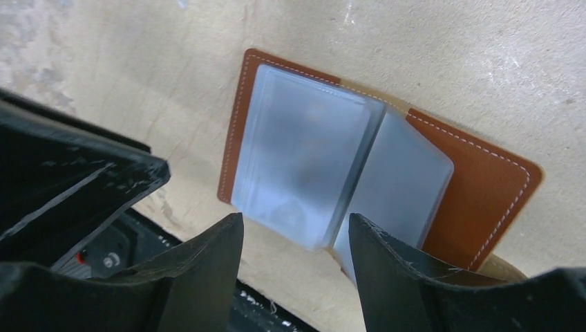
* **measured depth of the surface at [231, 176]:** 19.9cm.
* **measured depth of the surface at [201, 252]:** 8.9cm.
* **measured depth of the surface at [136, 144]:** 15.1cm.
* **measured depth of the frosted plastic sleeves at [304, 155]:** 16.7cm.
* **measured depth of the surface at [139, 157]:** 13.4cm.
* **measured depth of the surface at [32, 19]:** 23.2cm.
